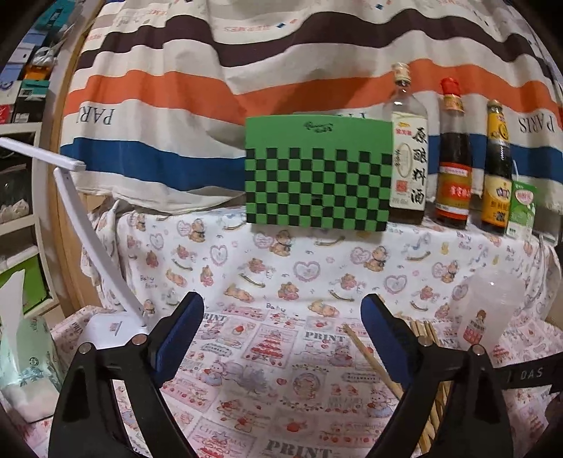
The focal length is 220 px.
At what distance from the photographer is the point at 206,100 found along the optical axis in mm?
272

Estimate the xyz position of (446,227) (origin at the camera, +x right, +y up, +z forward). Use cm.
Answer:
(26.3, 1.3, 26.8)

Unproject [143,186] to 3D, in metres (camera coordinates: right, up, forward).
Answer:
(-0.221, 0.078, 0.292)

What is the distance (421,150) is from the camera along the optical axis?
241 mm

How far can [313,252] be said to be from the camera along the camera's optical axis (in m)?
0.28

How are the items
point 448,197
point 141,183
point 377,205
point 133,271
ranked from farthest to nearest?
point 133,271
point 141,183
point 448,197
point 377,205

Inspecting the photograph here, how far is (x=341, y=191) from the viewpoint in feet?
0.77

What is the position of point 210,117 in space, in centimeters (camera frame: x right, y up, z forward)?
(-10.7, 18.1, 28.5)

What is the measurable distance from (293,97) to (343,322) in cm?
34.7

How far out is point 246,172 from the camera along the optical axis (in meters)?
0.25

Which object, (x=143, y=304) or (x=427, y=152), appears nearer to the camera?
(x=427, y=152)

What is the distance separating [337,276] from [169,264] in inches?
10.91

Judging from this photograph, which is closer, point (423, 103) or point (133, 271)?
point (423, 103)

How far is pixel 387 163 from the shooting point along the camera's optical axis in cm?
21.3

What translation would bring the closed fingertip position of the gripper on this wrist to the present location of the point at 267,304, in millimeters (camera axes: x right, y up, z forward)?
(-19, -71, 187)

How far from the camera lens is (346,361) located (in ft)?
0.70

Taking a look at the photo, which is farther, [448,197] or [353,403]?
[448,197]

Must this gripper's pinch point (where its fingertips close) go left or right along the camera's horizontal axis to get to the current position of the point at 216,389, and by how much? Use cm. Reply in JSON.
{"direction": "left", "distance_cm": 6.4}

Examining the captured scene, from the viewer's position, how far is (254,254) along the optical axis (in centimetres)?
29.8

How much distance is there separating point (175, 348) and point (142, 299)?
1.153 ft

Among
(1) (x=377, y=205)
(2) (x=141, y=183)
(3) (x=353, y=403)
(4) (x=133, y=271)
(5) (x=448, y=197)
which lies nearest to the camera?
(3) (x=353, y=403)

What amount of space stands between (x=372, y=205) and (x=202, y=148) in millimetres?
256

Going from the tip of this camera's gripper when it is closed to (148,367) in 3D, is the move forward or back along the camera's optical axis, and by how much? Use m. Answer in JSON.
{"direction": "back", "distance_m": 0.075}

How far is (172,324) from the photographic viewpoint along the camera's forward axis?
7.8cm

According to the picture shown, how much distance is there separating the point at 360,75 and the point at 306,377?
0.46 meters

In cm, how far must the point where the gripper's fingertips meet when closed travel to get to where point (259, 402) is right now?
13.0

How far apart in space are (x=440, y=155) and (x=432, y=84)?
12.7cm
